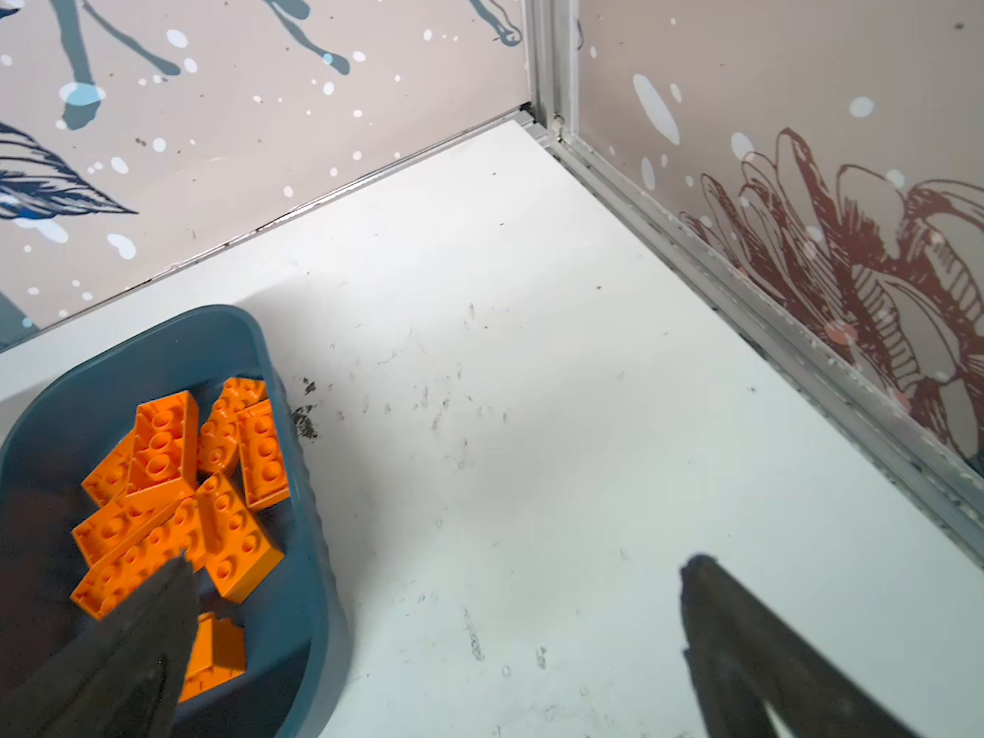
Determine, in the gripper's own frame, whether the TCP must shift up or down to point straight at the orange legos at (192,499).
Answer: down
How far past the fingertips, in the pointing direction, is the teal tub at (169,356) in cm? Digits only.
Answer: 22.2
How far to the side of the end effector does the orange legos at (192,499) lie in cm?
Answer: left: 14.3
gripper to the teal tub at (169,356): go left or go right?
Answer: left
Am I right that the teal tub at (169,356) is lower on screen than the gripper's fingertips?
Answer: no
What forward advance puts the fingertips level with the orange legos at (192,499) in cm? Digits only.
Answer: 14.6
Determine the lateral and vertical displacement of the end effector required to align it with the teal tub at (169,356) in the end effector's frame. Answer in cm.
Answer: left: 18.2, down: 9.4
